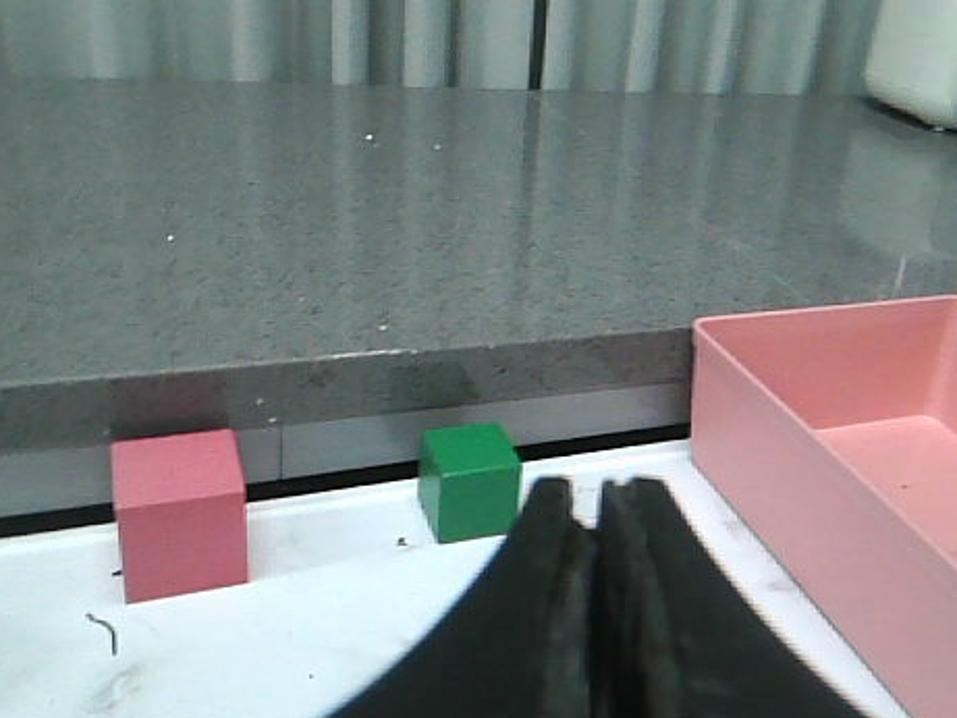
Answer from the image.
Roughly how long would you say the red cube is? ~81 millimetres.
